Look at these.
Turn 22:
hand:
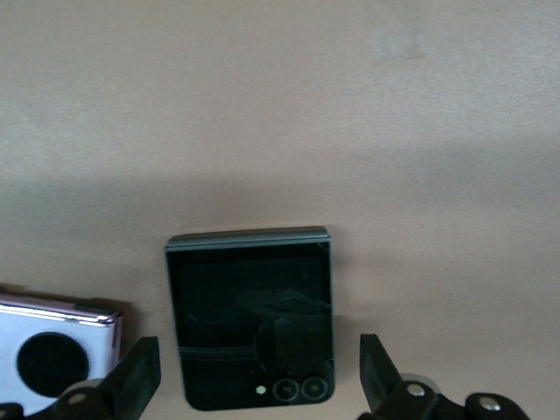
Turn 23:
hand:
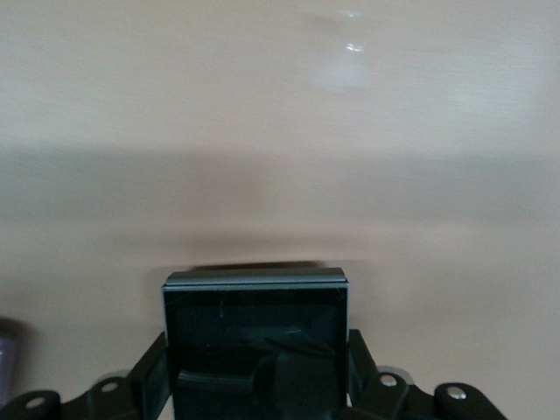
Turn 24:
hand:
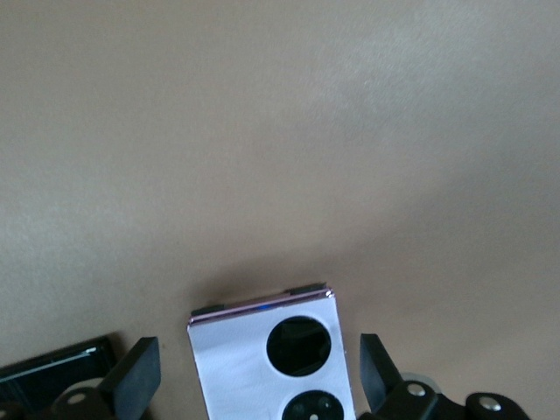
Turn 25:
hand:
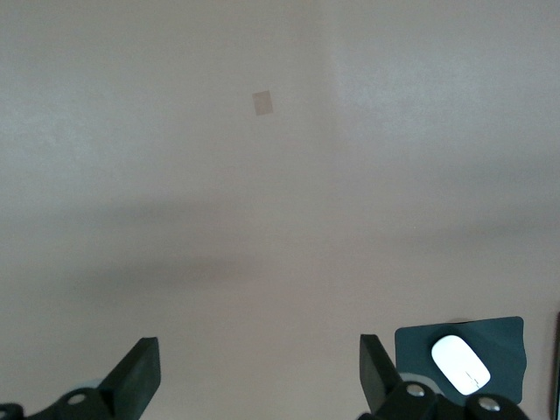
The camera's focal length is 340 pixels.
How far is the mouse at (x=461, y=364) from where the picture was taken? roughly 51.9 cm
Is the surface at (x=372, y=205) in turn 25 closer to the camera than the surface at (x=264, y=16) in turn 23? no
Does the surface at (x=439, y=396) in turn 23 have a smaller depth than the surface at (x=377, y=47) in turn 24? yes
